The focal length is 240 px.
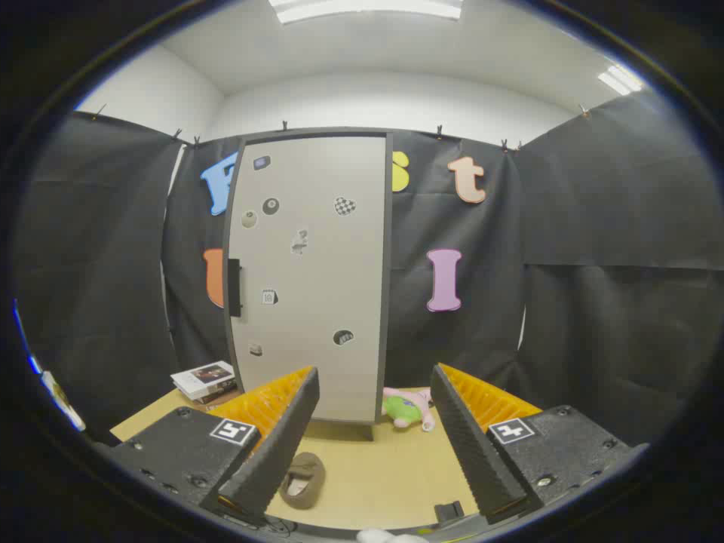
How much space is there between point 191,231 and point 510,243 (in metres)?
1.669

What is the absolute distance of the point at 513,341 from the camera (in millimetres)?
979

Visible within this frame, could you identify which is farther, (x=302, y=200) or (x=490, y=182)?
(x=490, y=182)

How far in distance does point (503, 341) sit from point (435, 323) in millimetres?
369

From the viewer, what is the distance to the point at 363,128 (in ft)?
1.663

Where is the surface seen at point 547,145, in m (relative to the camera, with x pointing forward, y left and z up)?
(0.681, -0.821, 0.651)

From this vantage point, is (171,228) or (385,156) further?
(171,228)

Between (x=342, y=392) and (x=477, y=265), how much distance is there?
0.875m

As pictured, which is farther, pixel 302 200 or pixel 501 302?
pixel 501 302

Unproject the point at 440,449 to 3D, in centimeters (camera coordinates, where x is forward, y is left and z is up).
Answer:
(48.6, -22.2, -59.8)

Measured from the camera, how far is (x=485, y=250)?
3.381ft

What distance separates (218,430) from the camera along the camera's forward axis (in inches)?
2.32

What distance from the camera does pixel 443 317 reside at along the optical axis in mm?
1074

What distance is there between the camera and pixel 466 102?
1043 mm

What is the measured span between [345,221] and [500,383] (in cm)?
118.2

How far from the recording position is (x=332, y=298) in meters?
0.526

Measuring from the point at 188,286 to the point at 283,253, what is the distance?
96.7 centimetres

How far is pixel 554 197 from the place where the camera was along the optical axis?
72.8 centimetres

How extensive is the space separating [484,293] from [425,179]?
26.86 inches

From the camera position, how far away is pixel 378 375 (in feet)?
1.718

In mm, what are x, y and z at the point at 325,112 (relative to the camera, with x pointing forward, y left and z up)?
(1168, 235, 1120)
